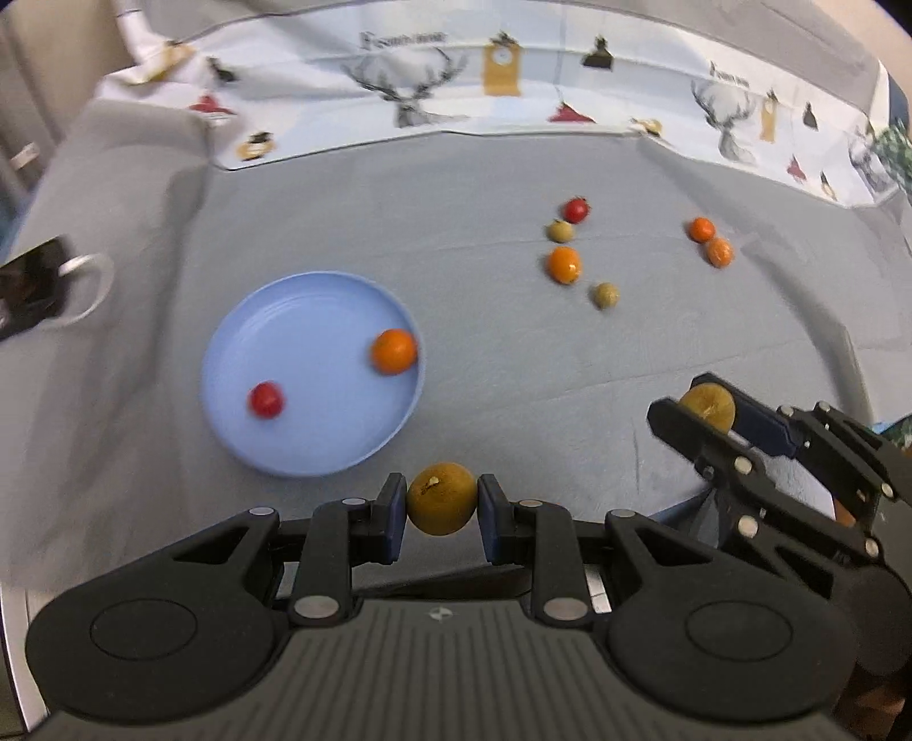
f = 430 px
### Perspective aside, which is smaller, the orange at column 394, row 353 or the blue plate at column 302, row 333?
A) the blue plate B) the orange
B) the orange

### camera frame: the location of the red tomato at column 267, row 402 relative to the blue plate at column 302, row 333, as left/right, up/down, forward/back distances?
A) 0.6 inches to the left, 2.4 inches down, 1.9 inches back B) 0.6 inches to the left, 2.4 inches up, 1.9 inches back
A) 0.6 inches to the left, 2.4 inches down, 1.9 inches back

